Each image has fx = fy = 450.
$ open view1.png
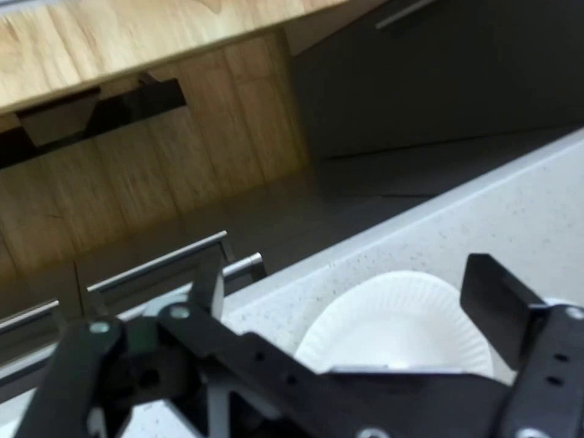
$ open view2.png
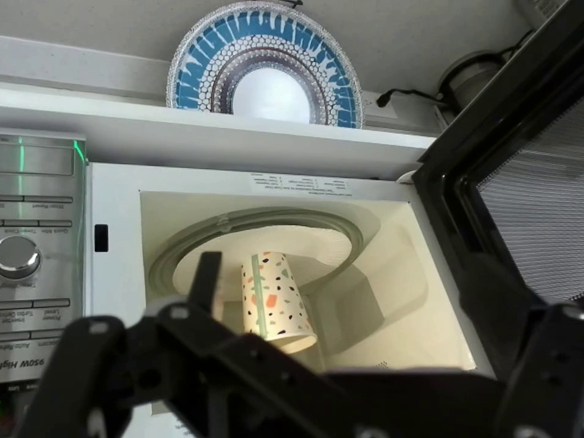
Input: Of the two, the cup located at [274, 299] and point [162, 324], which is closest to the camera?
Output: Point [162, 324]
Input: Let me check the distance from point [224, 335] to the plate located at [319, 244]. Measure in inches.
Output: Around 17.8 inches
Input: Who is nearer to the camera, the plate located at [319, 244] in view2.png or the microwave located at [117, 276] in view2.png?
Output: The microwave
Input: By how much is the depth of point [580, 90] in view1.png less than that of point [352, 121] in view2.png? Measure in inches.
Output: 15.1 inches
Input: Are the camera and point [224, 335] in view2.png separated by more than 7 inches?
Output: No
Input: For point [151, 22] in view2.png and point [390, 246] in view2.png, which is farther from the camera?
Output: Point [151, 22] in view2.png
